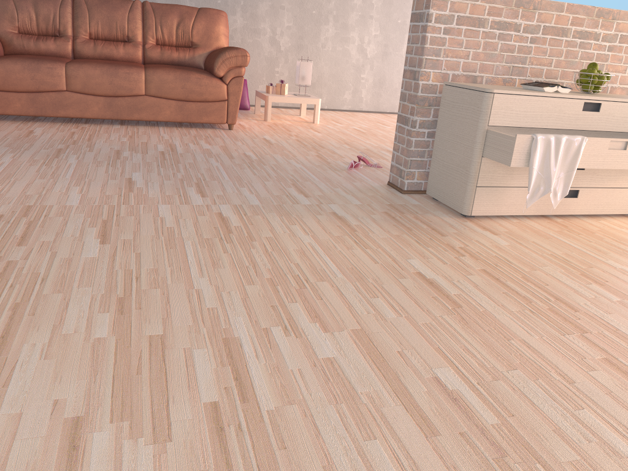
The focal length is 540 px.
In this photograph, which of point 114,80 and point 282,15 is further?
point 282,15

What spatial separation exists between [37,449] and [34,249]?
3.33 feet

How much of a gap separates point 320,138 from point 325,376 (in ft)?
11.3

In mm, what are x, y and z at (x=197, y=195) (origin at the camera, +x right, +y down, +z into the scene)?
(-559, -190, 2614)

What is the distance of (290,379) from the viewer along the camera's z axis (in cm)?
126

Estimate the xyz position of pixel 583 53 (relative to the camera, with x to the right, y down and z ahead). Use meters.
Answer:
(1.50, -1.01, 3.03)

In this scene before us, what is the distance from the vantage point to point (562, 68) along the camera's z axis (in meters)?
3.03

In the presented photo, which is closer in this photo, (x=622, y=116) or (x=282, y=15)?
(x=622, y=116)

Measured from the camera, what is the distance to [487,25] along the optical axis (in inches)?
110

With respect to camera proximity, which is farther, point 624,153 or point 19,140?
point 19,140

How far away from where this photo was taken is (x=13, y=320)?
1399 millimetres

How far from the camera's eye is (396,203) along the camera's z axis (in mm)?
2787

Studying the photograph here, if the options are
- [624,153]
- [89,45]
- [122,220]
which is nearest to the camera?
[122,220]

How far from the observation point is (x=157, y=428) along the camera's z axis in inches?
42.0

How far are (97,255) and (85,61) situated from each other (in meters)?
2.99

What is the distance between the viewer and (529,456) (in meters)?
1.08

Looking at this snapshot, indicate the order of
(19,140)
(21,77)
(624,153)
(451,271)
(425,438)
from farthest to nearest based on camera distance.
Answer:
(21,77)
(19,140)
(624,153)
(451,271)
(425,438)

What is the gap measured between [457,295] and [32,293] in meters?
1.29

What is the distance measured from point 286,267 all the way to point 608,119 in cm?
186

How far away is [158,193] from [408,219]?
119 centimetres

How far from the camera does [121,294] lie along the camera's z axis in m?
1.59

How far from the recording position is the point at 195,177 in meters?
2.94

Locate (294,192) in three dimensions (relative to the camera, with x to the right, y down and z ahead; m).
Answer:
(-0.10, -0.23, 2.83)
